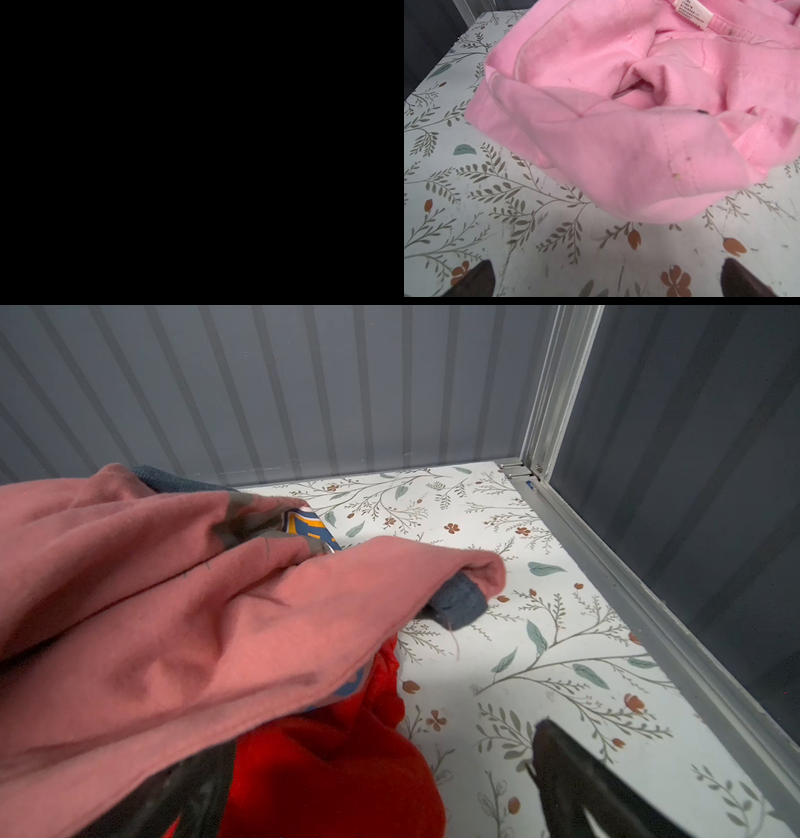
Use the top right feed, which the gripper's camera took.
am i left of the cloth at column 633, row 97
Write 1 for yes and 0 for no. 1
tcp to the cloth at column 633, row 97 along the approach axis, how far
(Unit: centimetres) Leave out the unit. 9
